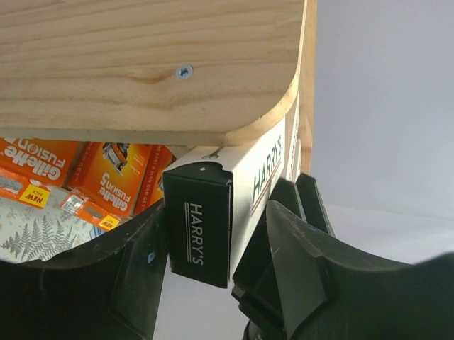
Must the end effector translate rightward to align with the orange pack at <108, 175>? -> no
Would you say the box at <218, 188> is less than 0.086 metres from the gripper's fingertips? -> yes
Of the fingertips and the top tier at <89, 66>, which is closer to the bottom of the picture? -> the fingertips
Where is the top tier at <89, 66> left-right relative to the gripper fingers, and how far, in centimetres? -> left by 7.9 centimetres
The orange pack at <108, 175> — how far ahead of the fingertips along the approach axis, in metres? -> 0.145 metres
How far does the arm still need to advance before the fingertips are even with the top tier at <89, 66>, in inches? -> 2.9 inches
